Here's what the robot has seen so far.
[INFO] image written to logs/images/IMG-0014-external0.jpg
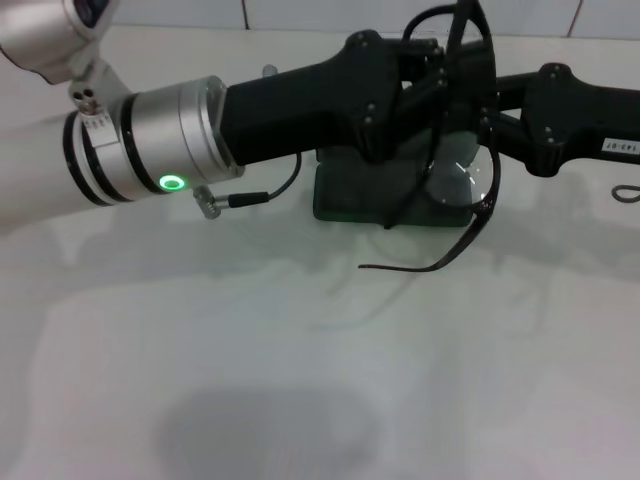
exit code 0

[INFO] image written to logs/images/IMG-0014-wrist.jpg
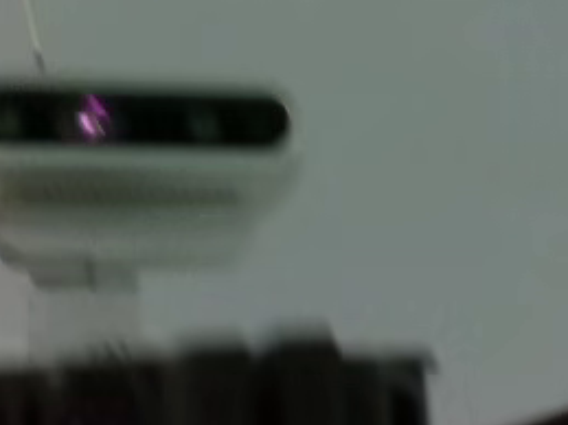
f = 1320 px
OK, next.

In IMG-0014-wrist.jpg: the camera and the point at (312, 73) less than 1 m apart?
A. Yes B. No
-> A.
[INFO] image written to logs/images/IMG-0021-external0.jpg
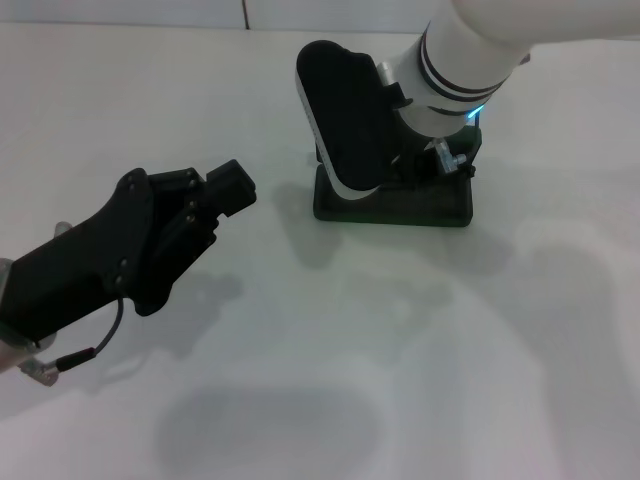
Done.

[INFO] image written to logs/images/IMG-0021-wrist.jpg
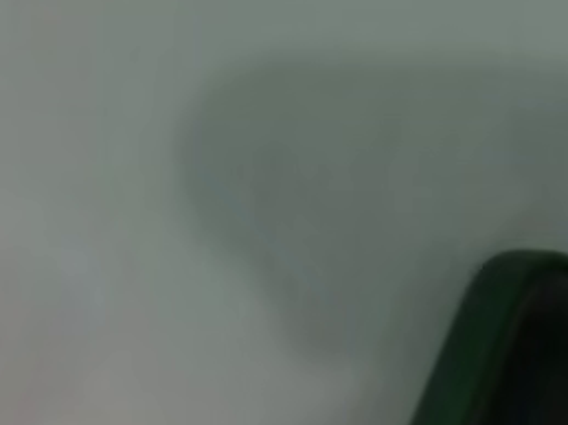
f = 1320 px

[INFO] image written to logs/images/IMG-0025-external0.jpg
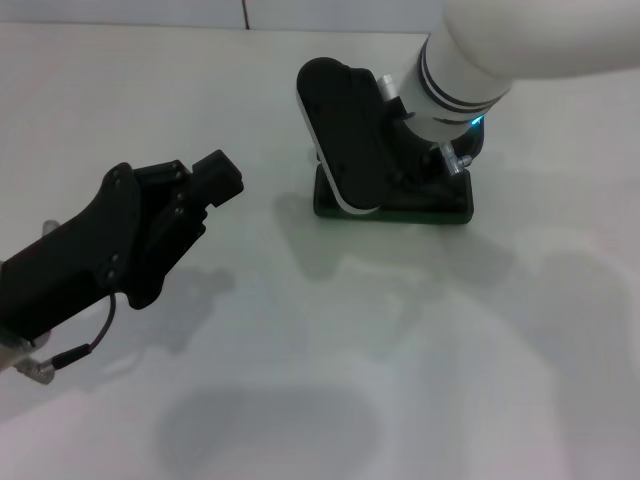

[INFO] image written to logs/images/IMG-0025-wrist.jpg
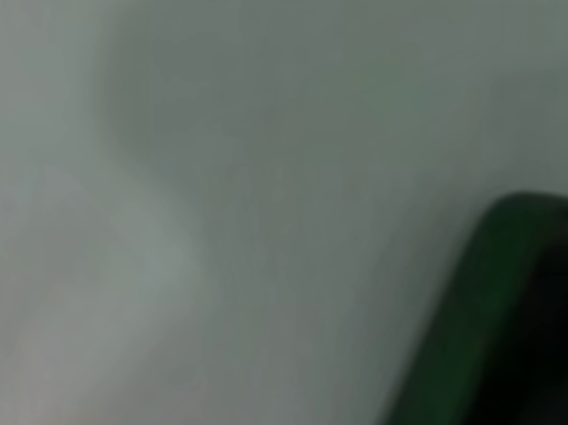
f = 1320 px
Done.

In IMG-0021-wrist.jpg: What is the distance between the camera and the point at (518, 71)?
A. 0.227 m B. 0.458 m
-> A.
